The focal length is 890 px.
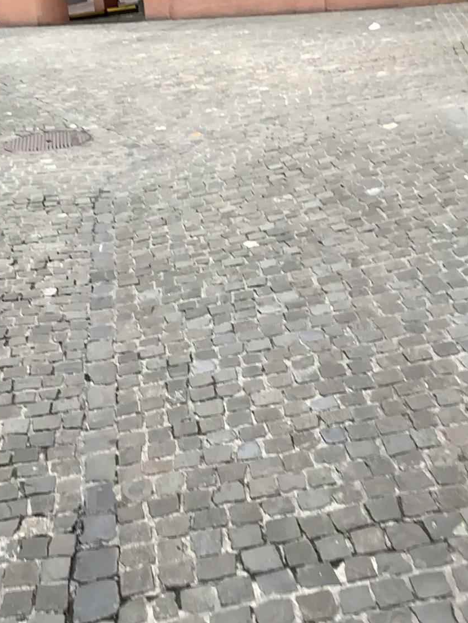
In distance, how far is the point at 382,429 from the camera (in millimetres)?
2775

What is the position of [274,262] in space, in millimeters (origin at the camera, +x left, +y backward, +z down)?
(-187, -4132, -226)

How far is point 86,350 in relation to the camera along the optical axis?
3581mm

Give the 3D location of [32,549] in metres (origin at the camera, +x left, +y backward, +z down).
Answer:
(0.56, -2.43, 0.66)

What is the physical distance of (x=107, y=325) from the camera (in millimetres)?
3769

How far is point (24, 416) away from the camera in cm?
314

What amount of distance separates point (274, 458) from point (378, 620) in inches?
29.7

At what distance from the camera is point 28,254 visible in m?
4.77

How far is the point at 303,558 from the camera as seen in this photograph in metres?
2.26

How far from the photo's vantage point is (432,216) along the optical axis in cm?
439

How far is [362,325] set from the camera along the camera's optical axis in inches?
135

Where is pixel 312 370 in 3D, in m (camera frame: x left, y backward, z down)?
(-0.28, -3.17, 0.21)

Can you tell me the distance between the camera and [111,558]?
236 centimetres
